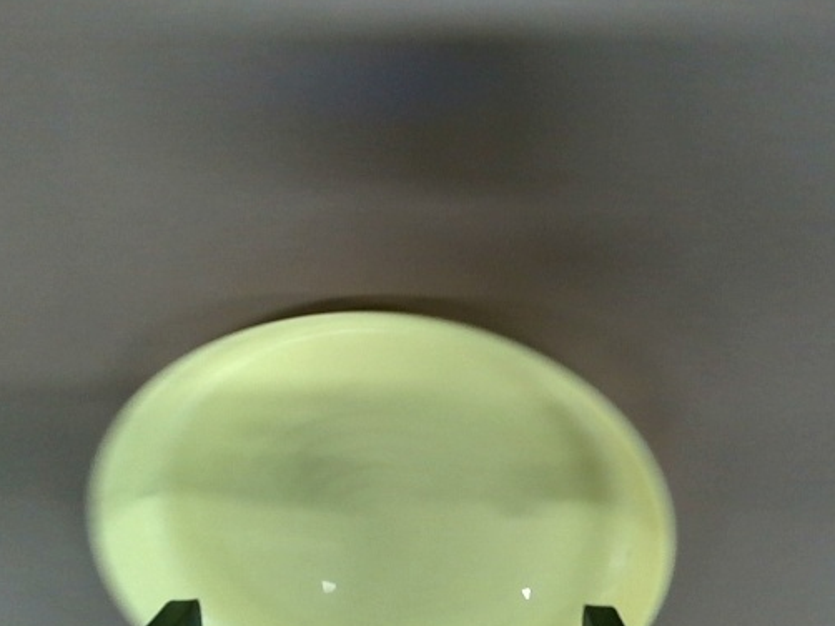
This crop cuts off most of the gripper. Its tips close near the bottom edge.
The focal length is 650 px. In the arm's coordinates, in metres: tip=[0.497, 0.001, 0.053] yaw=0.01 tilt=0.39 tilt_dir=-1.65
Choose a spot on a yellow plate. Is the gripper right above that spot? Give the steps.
Yellow plate: pixel (388, 513)
Spot straight below the gripper: (411, 480)
Error right in the image ≈ -0.008 m
Error up in the image ≈ -0.015 m
Image right, in the arm's axes = (cos(yaw), sin(yaw)) = (cos(0.01), sin(0.01)) = (1.000, 0.010)
Image up, in the arm's axes = (-sin(yaw), cos(yaw)) = (-0.010, 1.000)
Move = error right × image right + error up × image up = -0.008 × (1.000, 0.010) + (-0.015) × (-0.010, 1.000) = (-0.008, -0.015) m
Goal = tip + move = (0.497, 0.001) + (-0.008, -0.015) = (0.489, -0.014) m
Length of the move = √((-0.008)² + (-0.015)²) = 0.017 m
Lined up (within 0.02 m)? 0.017 < 0.02, so yes
